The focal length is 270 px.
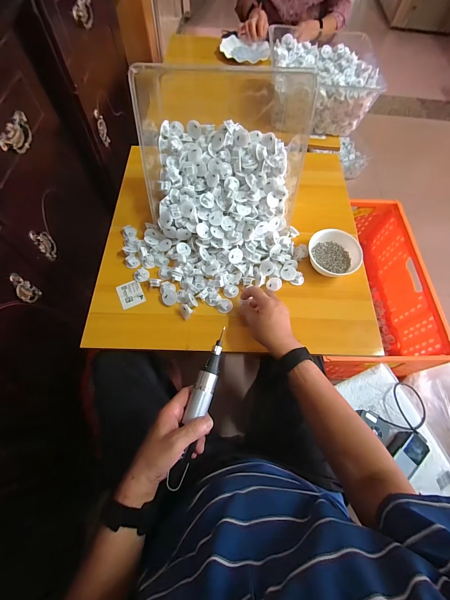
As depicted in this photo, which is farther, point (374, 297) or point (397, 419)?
point (374, 297)

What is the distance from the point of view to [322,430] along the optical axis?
0.40 m

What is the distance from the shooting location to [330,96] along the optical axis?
72.6cm

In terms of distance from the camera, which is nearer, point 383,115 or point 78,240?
point 78,240

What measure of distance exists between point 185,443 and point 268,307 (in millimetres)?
256

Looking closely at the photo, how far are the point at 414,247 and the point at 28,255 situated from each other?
1085 mm

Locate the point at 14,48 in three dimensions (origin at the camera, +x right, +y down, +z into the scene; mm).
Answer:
(-344, -411, 448)

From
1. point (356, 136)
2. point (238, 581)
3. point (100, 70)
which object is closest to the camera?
point (238, 581)

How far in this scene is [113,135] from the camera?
0.77m

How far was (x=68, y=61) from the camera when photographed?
54.9 centimetres

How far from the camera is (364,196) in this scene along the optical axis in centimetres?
162.6

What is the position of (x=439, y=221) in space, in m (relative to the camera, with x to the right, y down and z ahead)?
(1.170, -0.429, 1.498)

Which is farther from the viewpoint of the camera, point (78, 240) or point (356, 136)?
point (356, 136)

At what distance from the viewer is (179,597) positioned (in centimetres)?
24.8

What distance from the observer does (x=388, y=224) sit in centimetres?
102.2

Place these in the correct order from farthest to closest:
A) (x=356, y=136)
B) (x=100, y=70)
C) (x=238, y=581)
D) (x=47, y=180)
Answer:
1. (x=356, y=136)
2. (x=100, y=70)
3. (x=47, y=180)
4. (x=238, y=581)

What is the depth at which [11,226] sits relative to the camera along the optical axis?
1.642 ft

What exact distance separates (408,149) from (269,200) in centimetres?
135.1

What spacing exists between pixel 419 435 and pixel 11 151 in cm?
101.4

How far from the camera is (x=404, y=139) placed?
4.900 feet

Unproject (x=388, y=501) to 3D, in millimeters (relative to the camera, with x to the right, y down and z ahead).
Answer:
(185, 228, 309)

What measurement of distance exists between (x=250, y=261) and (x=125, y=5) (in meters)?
1.44

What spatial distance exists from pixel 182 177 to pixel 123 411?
0.50 m
